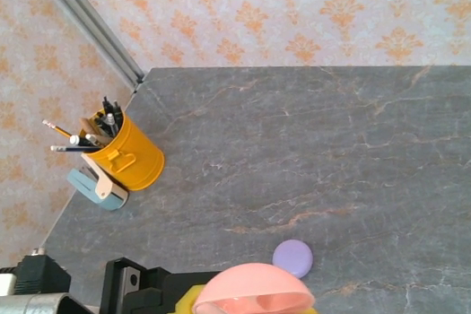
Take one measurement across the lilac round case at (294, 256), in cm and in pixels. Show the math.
Actual size ≈ 4.9 cm
Edges: (276, 246), (312, 266)
Size in pixels = √((312 - 276)² + (266 - 246)²) = 41 px
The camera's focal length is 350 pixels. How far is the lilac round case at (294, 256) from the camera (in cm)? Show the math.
Depth = focal length · actual size / size in pixels = 350 · 4.9 / 41 = 41.8 cm
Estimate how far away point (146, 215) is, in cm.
58.2
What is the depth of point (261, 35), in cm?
57.8
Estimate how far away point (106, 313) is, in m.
0.168
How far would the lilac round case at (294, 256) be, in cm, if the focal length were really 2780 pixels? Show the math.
Depth = focal length · actual size / size in pixels = 2780 · 4.9 / 41 = 332.2 cm
